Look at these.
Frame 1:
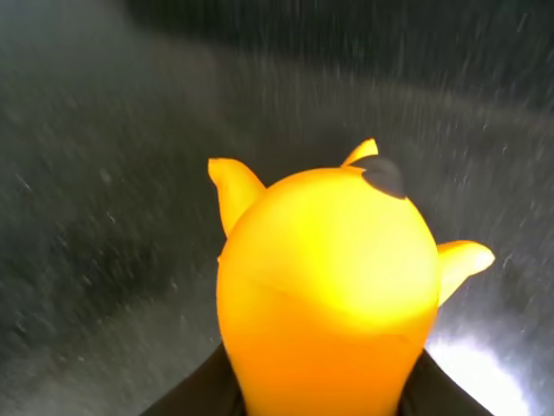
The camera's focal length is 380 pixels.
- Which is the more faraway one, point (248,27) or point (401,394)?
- Point (248,27)
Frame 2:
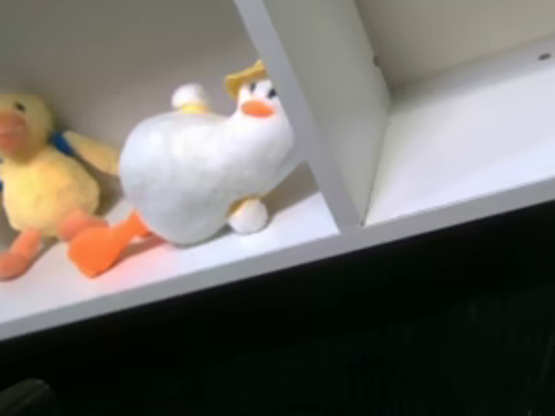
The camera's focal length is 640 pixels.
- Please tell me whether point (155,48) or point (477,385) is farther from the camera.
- Point (155,48)
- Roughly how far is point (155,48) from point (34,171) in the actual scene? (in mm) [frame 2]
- 121 millimeters
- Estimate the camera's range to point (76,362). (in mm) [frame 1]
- 241 millimeters
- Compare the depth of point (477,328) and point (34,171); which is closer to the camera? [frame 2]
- Point (477,328)
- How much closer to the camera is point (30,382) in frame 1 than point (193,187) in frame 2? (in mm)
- 113 millimeters
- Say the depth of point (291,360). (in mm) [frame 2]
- 401 millimeters
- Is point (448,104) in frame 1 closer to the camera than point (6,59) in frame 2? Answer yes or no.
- Yes
